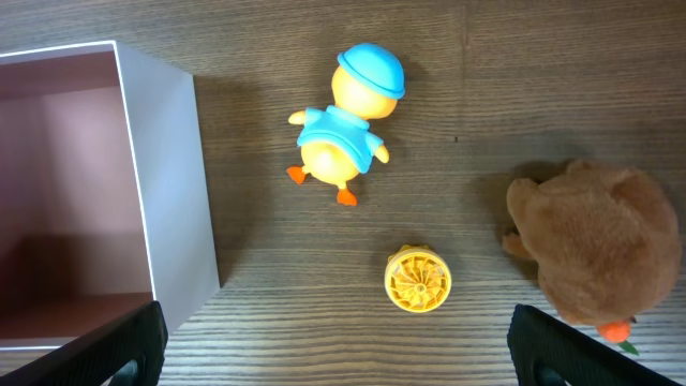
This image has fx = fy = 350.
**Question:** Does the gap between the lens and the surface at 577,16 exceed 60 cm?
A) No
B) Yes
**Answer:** A)

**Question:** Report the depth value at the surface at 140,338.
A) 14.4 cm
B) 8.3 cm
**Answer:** B)

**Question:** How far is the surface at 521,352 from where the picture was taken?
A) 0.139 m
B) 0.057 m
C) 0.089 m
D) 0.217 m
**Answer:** C)

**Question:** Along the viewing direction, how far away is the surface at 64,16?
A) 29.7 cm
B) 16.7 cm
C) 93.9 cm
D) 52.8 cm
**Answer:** A)

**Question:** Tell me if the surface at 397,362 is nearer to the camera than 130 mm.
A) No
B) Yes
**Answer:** A)

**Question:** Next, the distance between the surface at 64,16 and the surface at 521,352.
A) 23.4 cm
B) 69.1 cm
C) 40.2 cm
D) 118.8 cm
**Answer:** C)

